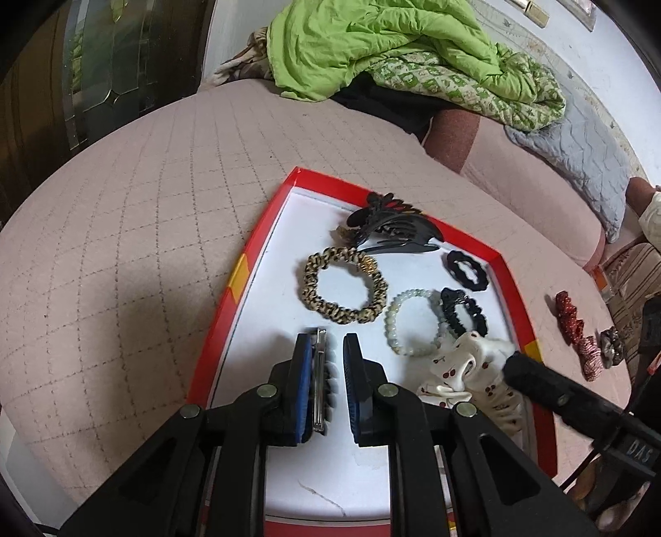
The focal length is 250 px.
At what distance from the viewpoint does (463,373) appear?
4.59 inches

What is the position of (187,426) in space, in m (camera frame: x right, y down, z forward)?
(-0.041, 0.044, 0.056)

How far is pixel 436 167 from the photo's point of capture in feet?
1.558

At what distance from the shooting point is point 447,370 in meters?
0.120

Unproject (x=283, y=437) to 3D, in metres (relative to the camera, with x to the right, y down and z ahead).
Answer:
(-0.013, 0.047, 0.063)

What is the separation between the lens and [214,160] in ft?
0.814

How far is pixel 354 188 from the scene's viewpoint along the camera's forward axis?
23.3cm

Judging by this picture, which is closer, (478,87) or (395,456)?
(395,456)

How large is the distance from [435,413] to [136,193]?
27.8cm

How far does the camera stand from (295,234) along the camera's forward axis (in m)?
0.201

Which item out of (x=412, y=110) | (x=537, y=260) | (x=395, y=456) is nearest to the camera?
(x=395, y=456)

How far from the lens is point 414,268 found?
22.0 cm

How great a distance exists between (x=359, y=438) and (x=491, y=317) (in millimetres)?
223

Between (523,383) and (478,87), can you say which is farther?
(478,87)

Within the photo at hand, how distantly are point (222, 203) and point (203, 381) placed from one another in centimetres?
15.9

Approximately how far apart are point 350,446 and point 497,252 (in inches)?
10.77

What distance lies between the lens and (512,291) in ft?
0.755
